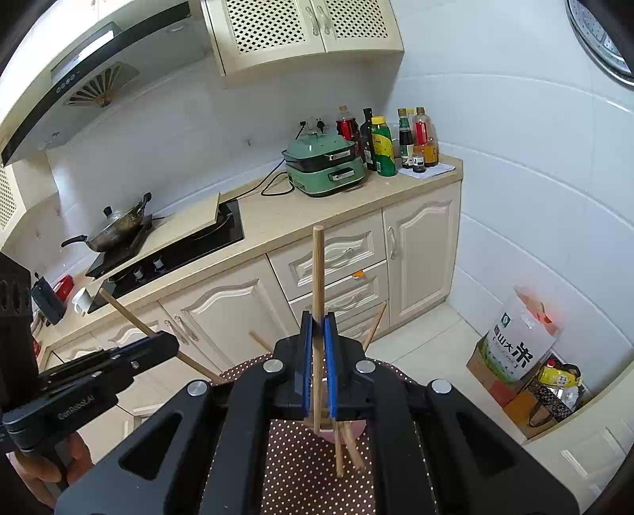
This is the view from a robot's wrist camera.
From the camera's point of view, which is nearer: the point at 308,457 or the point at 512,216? The point at 308,457.
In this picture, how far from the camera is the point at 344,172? 78.5 centimeters.
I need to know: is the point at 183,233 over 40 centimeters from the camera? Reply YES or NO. YES.
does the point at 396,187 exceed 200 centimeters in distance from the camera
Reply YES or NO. NO.
